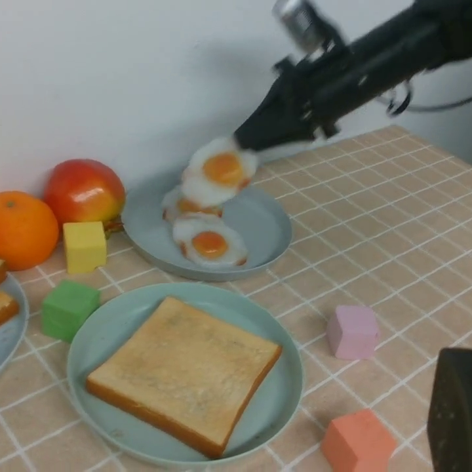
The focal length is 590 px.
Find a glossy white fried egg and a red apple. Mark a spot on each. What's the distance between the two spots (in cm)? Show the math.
Glossy white fried egg: pixel (212, 246), depth ≈ 62.2 cm
Red apple: pixel (84, 197), depth ≈ 57.7 cm
Gap across the image ≈ 13.2 cm
Depth gap = 62.2 − 57.7 = 4.5 cm
Total distance = √(gap across the image² + depth gap²) = √(13.2² + 4.5²) = 13.9 cm
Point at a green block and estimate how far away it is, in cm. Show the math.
Position in the image: (73, 300)
Edge pixels: (46, 334), (85, 285)
Span in pixels = √((85 − 46)² + (334 − 285)²) = 63 px
Real span ≈ 5.2 cm
Depth = focal length × real span / span in pixels = 590 × 5.2 / 63 = 48.7 cm
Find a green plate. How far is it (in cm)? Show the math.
Position in the image: (119, 316)
Edge pixels: (68, 384), (301, 365)
Span in pixels = √((301 − 68)² + (384 − 365)²) = 234 px
Real span ≈ 18.9 cm
Depth = focal length × real span / span in pixels = 590 × 18.9 / 234 = 47.7 cm
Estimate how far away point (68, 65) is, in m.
0.547
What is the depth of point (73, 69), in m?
0.553
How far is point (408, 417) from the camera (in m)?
0.508
